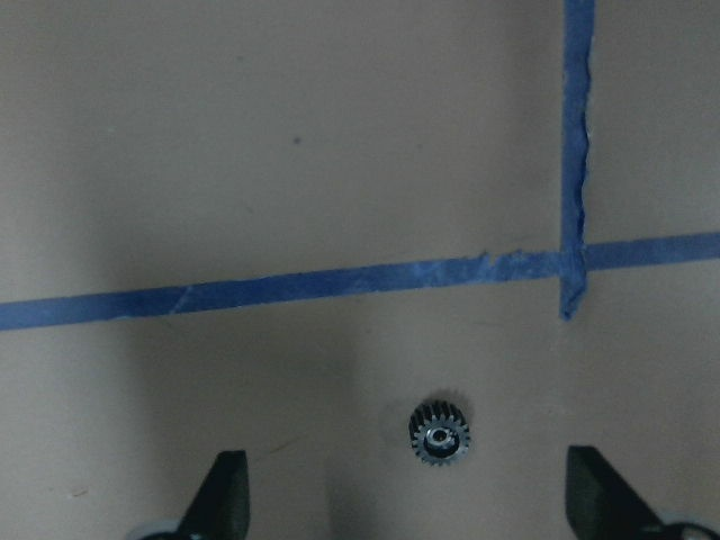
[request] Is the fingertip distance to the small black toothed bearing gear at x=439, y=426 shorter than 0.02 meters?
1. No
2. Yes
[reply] 1
